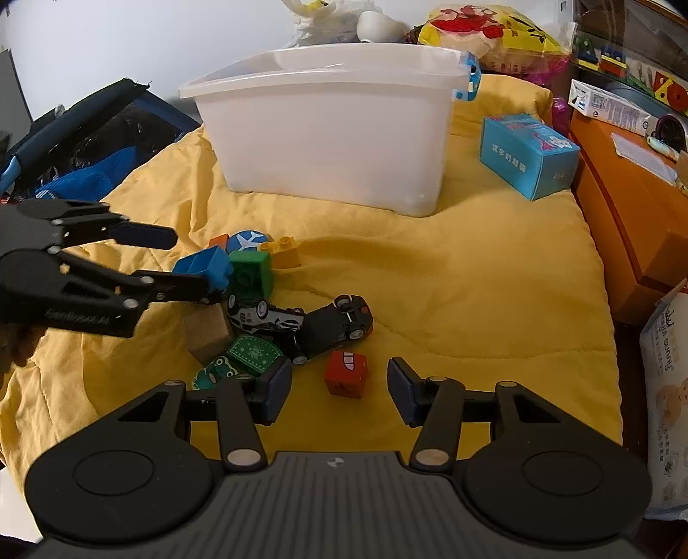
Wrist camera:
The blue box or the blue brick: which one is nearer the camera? the blue brick
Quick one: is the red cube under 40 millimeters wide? yes
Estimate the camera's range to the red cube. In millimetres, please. 176 millimeters
